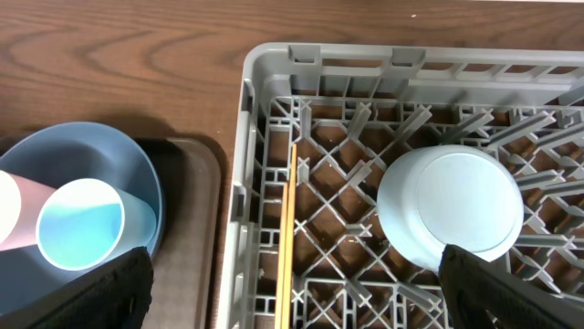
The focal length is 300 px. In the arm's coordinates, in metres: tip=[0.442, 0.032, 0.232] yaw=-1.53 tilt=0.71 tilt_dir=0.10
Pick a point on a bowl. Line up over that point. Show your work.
Bowl: at (74, 151)
Spot straight below the gripper: (299, 254)
Gap right in the image ≈ -0.265 m
Gap up in the image ≈ 0.113 m
Image right, in the arm's axes = (cos(yaw), sin(yaw)) = (cos(-1.53), sin(-1.53)) = (0.041, -0.999)
Image up, in the arm's axes = (-sin(yaw), cos(yaw)) = (0.999, 0.041)
Move = gap right × image right + gap up × image up = -0.265 × (0.041, -0.999) + 0.113 × (0.999, 0.041) = (0.102, 0.269) m
Goal = tip + move = (0.442, 0.032) + (0.102, 0.269) = (0.544, 0.301) m
Length of the move = √(0.102² + 0.269²) = 0.288 m
Lined up before moving (within 0.02 m)? 0.288 ≥ 0.02, so no
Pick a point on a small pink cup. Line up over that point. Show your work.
Small pink cup: at (25, 195)
Spot straight below the gripper: (299, 254)
Gap right in the image ≈ -0.246 m
Gap up in the image ≈ 0.050 m
Image right, in the arm's axes = (cos(yaw), sin(yaw)) = (cos(-1.53), sin(-1.53)) = (0.041, -0.999)
Image up, in the arm's axes = (-sin(yaw), cos(yaw)) = (0.999, 0.041)
Move = gap right × image right + gap up × image up = -0.246 × (0.041, -0.999) + 0.050 × (0.999, 0.041) = (0.040, 0.248) m
Goal = tip + move = (0.442, 0.032) + (0.040, 0.248) = (0.482, 0.280) m
Length of the move = √(0.040² + 0.248²) = 0.251 m
Lined up before moving (within 0.02 m)? 0.251 ≥ 0.02, so no
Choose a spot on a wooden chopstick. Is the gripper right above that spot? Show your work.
Wooden chopstick: at (285, 195)
Spot straight below the gripper: (299, 254)
Gap right in the image ≈ -0.015 m
Gap up in the image ≈ 0.062 m
Image right, in the arm's axes = (cos(yaw), sin(yaw)) = (cos(-1.53), sin(-1.53)) = (0.041, -0.999)
Image up, in the arm's axes = (-sin(yaw), cos(yaw)) = (0.999, 0.041)
Move = gap right × image right + gap up × image up = -0.015 × (0.041, -0.999) + 0.062 × (0.999, 0.041) = (0.061, 0.018) m
Goal = tip + move = (0.442, 0.032) + (0.061, 0.018) = (0.503, 0.050) m
Length of the move = √(0.061² + 0.018²) = 0.064 m
Lined up (within 0.02 m)? 0.064 ≥ 0.02, so no
